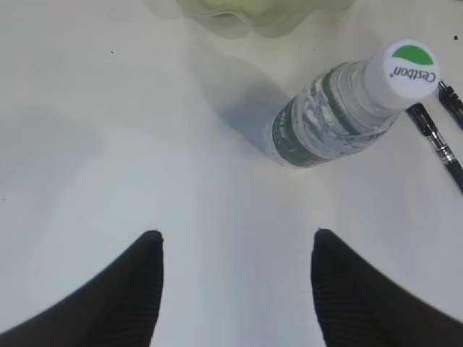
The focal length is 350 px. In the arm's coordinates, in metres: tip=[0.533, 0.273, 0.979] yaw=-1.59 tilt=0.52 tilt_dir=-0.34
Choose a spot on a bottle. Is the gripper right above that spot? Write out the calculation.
Bottle: at (354, 101)
Spot straight below the gripper: (196, 225)
Error right in the picture ≈ 0.075 m
Error up in the picture ≈ 0.073 m
Picture right, in the arm's axes = (cos(yaw), sin(yaw)) = (cos(-1.59), sin(-1.59)) = (-0.019, -1.000)
Picture up, in the arm's axes = (-sin(yaw), cos(yaw)) = (1.000, -0.019)
Move = error right × picture right + error up × picture up = 0.075 × (-0.019, -1.000) + 0.073 × (1.000, -0.019) = (0.072, -0.076) m
Goal = tip + move = (0.533, 0.273) + (0.072, -0.076) = (0.605, 0.197) m
Length of the move = √(0.072² + (-0.076)²) = 0.105 m
Lined up (within 0.02 m)? 0.105 ≥ 0.02, so no
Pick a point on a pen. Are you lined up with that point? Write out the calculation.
Pen: at (418, 113)
Spot straight below the gripper: (196, 225)
Error right in the picture ≈ 0.218 m
Error up in the picture ≈ 0.109 m
Picture right, in the arm's axes = (cos(yaw), sin(yaw)) = (cos(-1.59), sin(-1.59)) = (-0.019, -1.000)
Picture up, in the arm's axes = (-sin(yaw), cos(yaw)) = (1.000, -0.019)
Move = error right × picture right + error up × picture up = 0.218 × (-0.019, -1.000) + 0.109 × (1.000, -0.019) = (0.105, -0.220) m
Goal = tip + move = (0.533, 0.273) + (0.105, -0.220) = (0.638, 0.053) m
Length of the move = √(0.105² + (-0.220)²) = 0.244 m
Lined up (within 0.02 m)? 0.244 ≥ 0.02, so no
